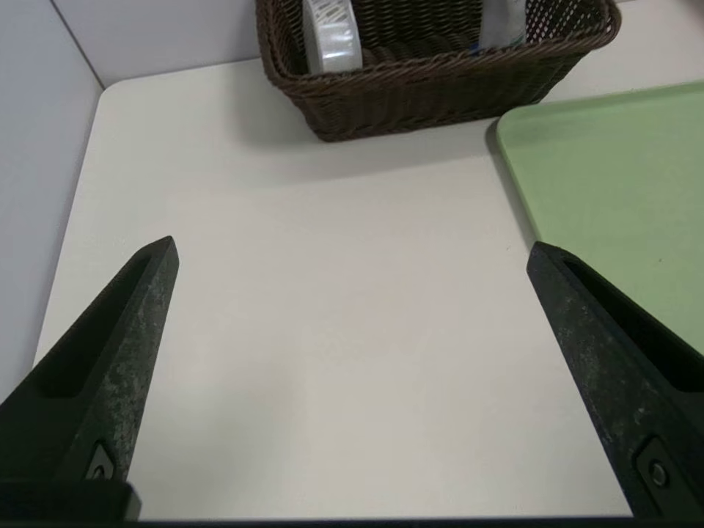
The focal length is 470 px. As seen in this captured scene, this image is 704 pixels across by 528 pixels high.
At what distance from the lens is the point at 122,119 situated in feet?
1.706

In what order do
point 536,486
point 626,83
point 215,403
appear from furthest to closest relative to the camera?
point 626,83
point 215,403
point 536,486

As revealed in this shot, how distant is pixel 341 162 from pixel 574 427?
29.3 centimetres

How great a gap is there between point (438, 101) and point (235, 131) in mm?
210

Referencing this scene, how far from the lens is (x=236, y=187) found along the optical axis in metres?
0.452

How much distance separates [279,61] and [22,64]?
246 mm

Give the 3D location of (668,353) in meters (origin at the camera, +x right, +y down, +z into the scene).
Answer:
(0.056, 0.016, 0.088)

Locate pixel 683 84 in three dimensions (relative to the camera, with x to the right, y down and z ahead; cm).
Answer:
(31.2, -16.9, 46.7)

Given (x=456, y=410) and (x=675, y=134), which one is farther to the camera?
(x=675, y=134)

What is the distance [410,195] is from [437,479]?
0.775ft

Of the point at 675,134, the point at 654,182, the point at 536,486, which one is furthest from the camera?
the point at 675,134

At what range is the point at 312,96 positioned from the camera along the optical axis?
15.33 inches

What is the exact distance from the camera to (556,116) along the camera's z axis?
46.8 cm

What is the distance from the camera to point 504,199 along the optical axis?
0.422 m

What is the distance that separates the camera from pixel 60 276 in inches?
16.19

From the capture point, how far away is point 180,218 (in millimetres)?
437

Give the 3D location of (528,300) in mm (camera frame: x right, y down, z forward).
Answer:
(133, 28, 370)

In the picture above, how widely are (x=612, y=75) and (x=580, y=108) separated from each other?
0.213 ft

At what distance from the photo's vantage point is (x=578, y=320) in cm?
10.4

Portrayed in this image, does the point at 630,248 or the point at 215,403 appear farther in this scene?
the point at 630,248

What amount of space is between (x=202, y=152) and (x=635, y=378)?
46.7cm

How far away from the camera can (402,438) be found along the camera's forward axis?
32.2 centimetres

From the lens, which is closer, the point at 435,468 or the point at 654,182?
the point at 435,468
